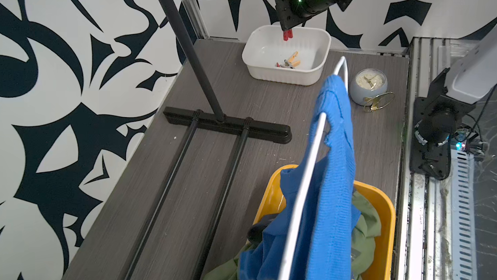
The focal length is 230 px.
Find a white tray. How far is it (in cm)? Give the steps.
Pixel: (265, 50)
Edges: (244, 48), (326, 59)
Span in pixels = sqrt((326 - 244)**2 + (59 - 48)**2) = 83 px
True span ~ 24.7 cm
Distance from the camera = focal length * true span / span in pixels = 230 * 24.7 / 83 = 68.4 cm
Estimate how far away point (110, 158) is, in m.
0.622
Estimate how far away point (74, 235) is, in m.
0.567
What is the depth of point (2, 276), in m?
0.452
